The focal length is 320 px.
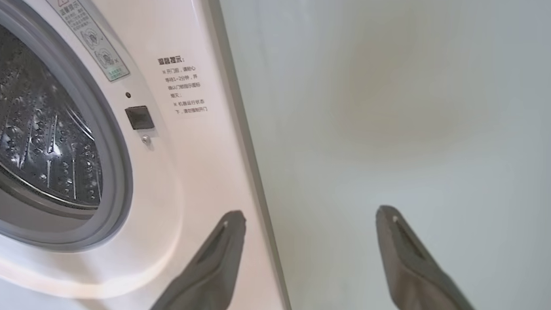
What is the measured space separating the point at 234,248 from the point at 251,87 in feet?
0.629

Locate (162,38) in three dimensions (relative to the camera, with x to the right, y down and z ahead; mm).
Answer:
(-87, -89, 264)

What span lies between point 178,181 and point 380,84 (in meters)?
0.215

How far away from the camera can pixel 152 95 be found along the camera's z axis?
0.310 m

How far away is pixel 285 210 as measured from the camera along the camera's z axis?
0.320 m

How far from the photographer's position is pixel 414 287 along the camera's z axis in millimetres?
72

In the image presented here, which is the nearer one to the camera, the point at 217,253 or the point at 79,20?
the point at 217,253

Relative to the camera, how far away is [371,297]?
1.177ft

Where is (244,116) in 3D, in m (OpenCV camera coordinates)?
(-0.026, -0.032, 0.282)

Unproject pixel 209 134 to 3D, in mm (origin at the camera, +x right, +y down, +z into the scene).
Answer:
(-58, -18, 296)

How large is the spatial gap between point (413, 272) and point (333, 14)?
200 millimetres

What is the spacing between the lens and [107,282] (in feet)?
1.547

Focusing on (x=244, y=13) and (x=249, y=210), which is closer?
(x=244, y=13)

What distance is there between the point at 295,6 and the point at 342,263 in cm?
25.8

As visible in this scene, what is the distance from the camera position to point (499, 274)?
0.305 m

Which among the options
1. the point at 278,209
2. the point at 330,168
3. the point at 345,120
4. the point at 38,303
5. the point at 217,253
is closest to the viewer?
the point at 217,253

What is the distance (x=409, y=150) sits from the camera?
262mm

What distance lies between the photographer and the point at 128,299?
457 mm

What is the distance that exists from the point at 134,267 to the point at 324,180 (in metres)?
0.310

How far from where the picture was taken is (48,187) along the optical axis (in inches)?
20.95

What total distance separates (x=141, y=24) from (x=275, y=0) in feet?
0.349

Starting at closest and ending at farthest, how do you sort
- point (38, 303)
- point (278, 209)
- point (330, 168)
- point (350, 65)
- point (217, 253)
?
1. point (217, 253)
2. point (350, 65)
3. point (330, 168)
4. point (278, 209)
5. point (38, 303)
